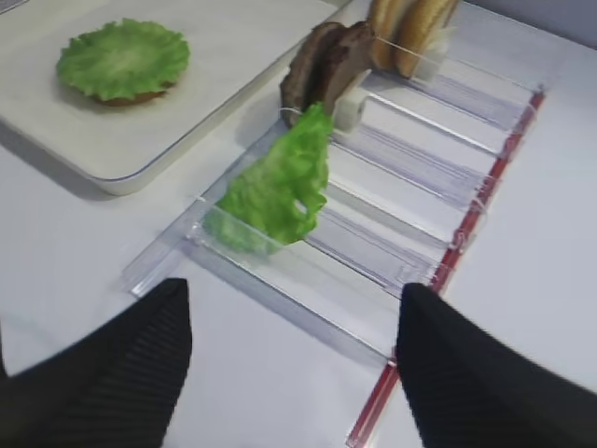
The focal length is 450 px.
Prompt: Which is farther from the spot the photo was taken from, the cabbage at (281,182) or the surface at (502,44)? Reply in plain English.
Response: Between the surface at (502,44) and the cabbage at (281,182), the one that lies farther from the camera is the surface at (502,44).

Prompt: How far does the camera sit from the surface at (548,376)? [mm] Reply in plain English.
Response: The distance from the camera to the surface at (548,376) is 76 mm.

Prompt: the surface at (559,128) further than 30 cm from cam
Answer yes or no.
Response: yes

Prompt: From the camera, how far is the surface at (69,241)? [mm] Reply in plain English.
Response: Seen from the camera, the surface at (69,241) lies at a depth of 324 mm.

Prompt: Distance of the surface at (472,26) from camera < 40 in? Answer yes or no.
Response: yes

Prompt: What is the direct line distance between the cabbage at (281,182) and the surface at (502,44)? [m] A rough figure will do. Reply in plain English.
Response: The direct distance between the cabbage at (281,182) and the surface at (502,44) works out to 0.37 m.

